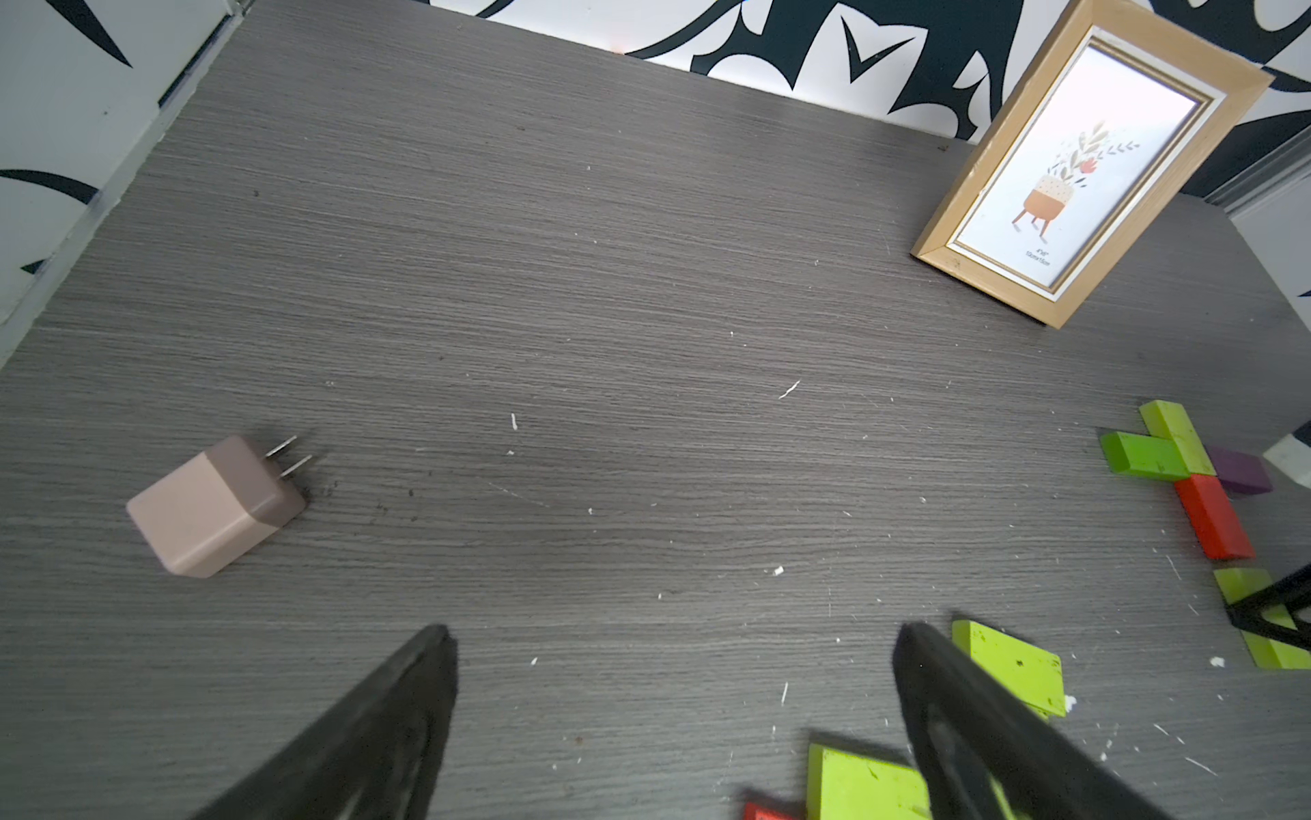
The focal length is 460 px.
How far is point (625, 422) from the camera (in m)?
0.284
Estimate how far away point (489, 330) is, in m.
0.291
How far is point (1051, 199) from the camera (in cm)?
36.2
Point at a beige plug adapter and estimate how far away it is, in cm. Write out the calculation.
Position in the image: (225, 499)
Endpoints: (199, 454), (258, 542)
Size in pixels = √((258 − 199)² + (542 − 454)²) = 106 px
Real size ≈ 4.5 cm
Distance from the camera = focal length × real size / size in pixels = 460 × 4.5 / 106 = 19.5 cm
